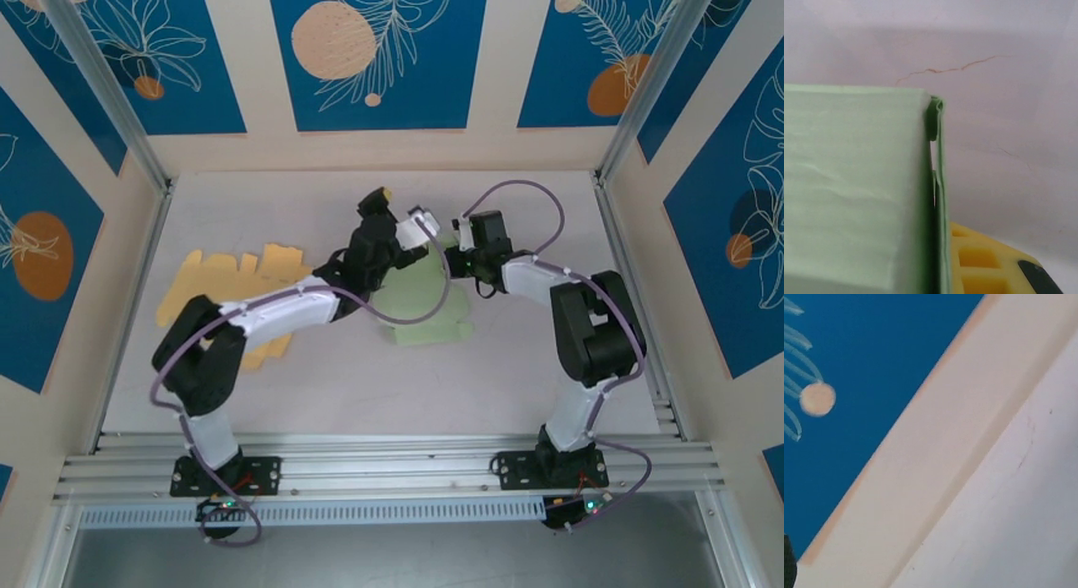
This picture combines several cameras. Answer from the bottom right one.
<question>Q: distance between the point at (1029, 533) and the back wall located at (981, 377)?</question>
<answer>7.7 in</answer>
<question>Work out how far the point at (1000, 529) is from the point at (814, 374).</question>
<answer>10.2 in</answer>
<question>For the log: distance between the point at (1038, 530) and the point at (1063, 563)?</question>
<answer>1.8 in</answer>
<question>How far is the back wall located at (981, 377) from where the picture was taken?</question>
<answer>18.2 in</answer>
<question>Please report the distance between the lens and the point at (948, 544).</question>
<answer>18.5 in</answer>
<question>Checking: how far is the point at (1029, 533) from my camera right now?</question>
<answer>14.8 in</answer>
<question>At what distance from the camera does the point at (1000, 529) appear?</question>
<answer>16.2 in</answer>
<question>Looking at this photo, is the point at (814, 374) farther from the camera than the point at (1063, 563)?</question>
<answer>Yep</answer>
